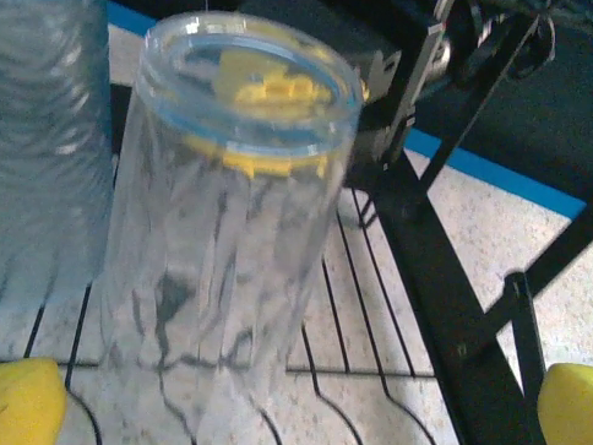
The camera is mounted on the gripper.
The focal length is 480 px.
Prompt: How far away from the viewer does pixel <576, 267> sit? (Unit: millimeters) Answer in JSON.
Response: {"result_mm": 392}

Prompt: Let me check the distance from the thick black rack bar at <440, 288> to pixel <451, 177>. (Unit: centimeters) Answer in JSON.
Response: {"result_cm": 23.1}

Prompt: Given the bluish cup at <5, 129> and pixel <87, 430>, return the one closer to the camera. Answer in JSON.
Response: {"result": "bluish cup at <5, 129>"}

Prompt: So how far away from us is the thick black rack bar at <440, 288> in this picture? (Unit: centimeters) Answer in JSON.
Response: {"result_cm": 23.7}

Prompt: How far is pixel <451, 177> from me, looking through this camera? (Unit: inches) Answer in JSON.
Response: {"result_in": 17.5}

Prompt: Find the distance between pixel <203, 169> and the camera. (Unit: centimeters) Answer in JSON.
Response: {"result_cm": 13.5}

